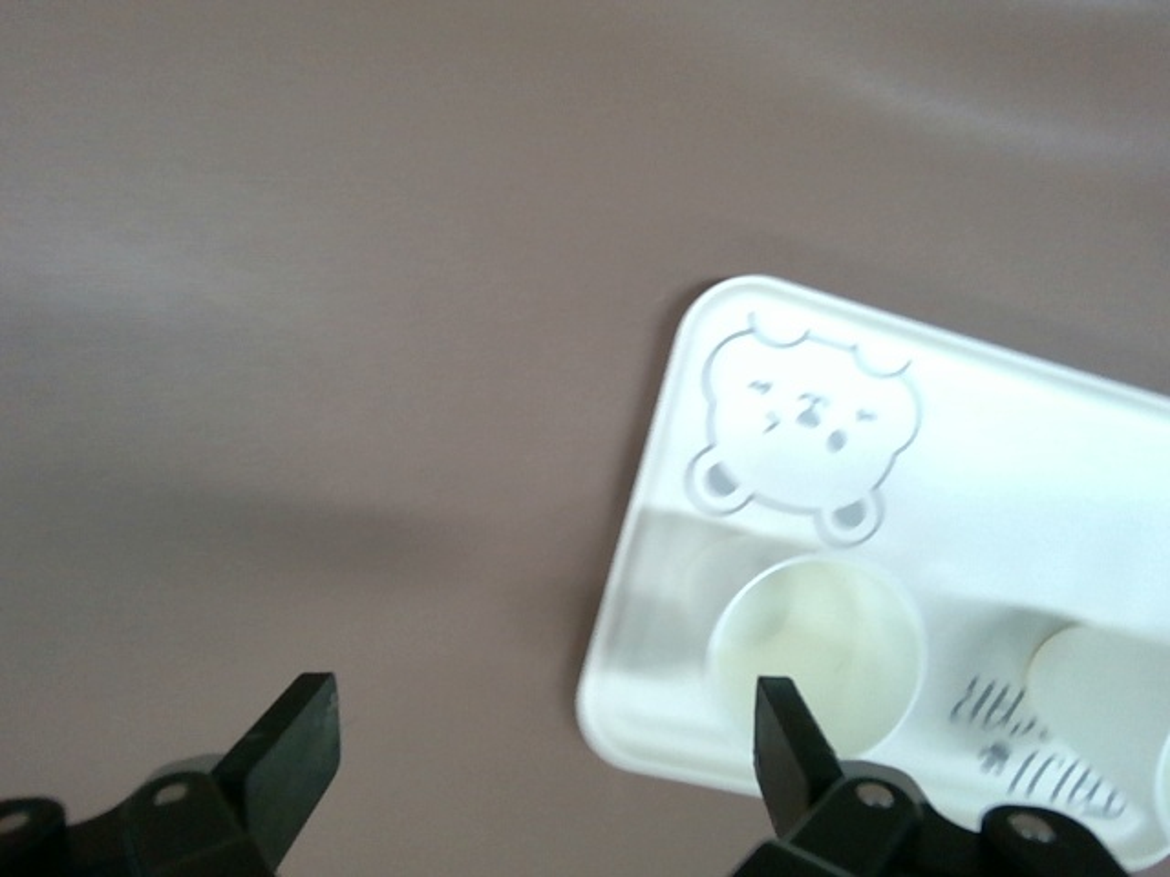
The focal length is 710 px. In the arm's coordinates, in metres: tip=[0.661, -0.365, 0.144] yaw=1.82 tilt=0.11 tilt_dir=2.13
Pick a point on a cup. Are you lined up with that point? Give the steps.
Cup: at (823, 620)
Going straight down, the gripper lands at: (532, 571)
Offset right in the picture ≈ 0.130 m
Offset up in the picture ≈ -0.027 m
Picture right, in the arm's axes = (cos(yaw), sin(yaw)) = (cos(1.82), sin(1.82)) = (-0.247, 0.969)
Picture up, in the arm's axes = (-sin(yaw), cos(yaw)) = (-0.969, -0.247)
Move = offset right × picture right + offset up × picture up = 0.130 × (-0.247, 0.969) + (-0.027) × (-0.969, -0.247) = (-0.006, 0.133) m
Target = tip + move = (0.661, -0.365) + (-0.006, 0.133) = (0.655, -0.232) m
Length of the move = √((-0.006)² + 0.133²) = 0.133 m
Lined up (within 0.02 m)? 0.133 ≥ 0.02, so no
